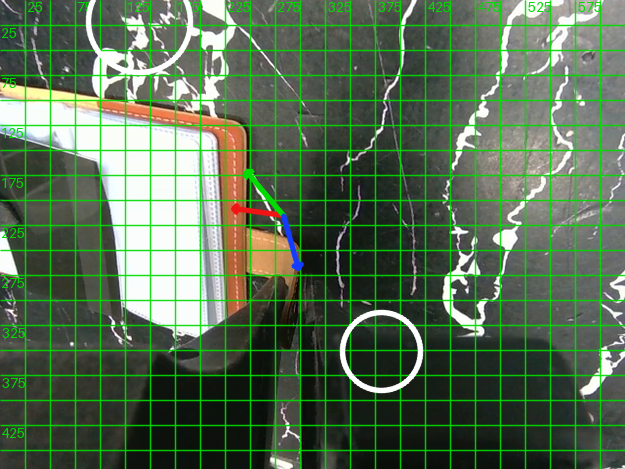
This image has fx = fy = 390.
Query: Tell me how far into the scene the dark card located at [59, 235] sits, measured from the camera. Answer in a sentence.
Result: The estimated depth of the dark card located at [59, 235] from the camera is 169 mm.
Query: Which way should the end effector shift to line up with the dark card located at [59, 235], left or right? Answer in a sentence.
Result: For alignment with the dark card located at [59, 235], the direction of travel is left.
